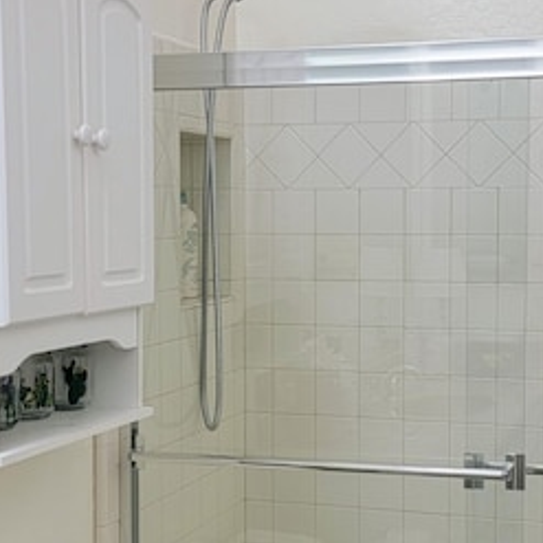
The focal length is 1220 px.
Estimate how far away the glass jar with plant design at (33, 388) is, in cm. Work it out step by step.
Edge pixels: (34, 356), (38, 420)
Real size ≈ 10.9 cm
Size in pixels = √((38 − 34)² + (420 − 356)²) = 64 px
Distance from the camera = focal length × real size / size in pixels = 1220 × 10.9 / 64 = 207.8 cm
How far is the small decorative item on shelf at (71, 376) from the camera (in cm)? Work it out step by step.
Edge pixels: (71, 349), (71, 410)
Real size ≈ 10.7 cm
Size in pixels = 410 − 349 = 61 px
Distance from the camera = focal length × real size / size in pixels = 1220 × 10.7 / 61 = 214.0 cm
